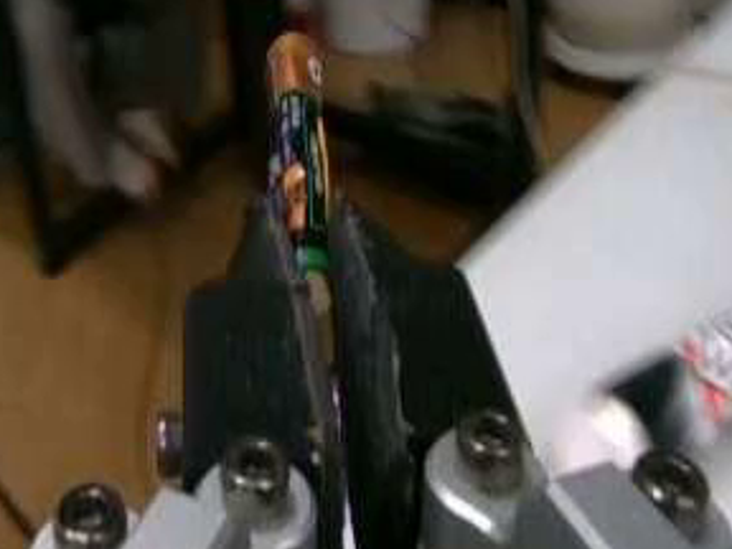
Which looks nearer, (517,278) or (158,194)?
(517,278)

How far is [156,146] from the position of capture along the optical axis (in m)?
2.109

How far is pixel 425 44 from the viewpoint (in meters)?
2.824

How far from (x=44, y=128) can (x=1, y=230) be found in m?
0.390

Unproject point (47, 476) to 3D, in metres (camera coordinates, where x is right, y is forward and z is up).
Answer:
(-0.608, 1.505, -0.291)

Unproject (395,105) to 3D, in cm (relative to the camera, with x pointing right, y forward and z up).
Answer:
(6.6, 213.1, 32.4)

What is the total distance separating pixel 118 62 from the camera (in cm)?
217.4

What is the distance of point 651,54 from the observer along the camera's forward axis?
2391 mm

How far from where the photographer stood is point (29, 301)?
6.292 feet

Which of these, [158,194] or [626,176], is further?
[158,194]

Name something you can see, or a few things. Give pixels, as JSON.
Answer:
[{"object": "small stick", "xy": [293, 138]}]

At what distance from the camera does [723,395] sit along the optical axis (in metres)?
0.320

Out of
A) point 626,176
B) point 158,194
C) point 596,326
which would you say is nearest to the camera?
point 596,326

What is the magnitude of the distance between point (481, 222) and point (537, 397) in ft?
5.475

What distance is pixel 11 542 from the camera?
138.8 centimetres

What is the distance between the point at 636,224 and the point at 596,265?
0.037 metres

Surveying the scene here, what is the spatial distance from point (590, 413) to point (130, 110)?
6.589ft

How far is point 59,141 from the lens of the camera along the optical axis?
1915 millimetres
